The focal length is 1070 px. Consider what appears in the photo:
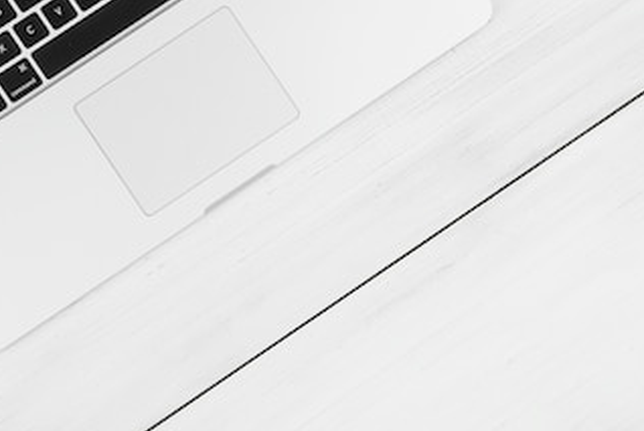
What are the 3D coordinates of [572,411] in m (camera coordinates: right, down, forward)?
(0.18, 0.14, 0.76)

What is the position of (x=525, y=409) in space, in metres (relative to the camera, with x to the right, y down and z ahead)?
(0.15, 0.14, 0.76)

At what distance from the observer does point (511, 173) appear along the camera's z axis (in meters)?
0.77

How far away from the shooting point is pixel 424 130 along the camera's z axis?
0.78 metres

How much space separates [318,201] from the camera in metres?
0.78

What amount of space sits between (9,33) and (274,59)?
0.58 feet

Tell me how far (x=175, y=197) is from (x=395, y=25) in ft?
0.63

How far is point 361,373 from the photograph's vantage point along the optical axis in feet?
2.52

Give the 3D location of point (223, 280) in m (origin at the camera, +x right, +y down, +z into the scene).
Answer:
(-0.07, 0.05, 0.78)

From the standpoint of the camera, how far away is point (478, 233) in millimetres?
772

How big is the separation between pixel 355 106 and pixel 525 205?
0.14m

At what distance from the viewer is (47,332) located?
775 millimetres

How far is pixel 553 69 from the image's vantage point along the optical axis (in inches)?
30.6

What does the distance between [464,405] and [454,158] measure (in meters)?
0.18

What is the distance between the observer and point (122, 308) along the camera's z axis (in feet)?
2.55

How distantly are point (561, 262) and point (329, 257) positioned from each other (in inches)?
6.7

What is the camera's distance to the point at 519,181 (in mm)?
773

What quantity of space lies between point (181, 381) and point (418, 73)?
0.28 m
